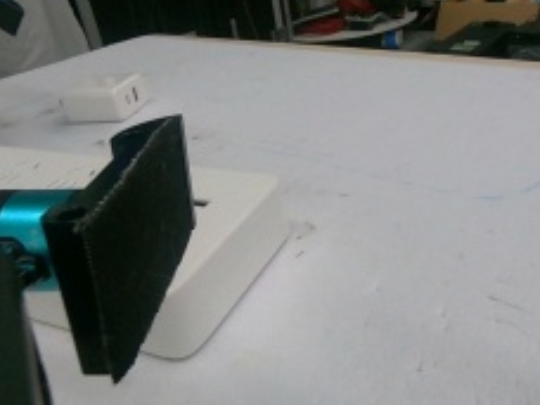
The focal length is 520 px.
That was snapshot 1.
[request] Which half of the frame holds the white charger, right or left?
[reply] left
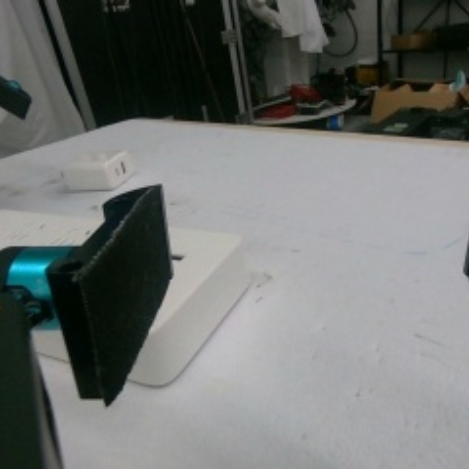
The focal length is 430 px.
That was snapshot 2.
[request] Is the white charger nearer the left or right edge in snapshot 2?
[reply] left
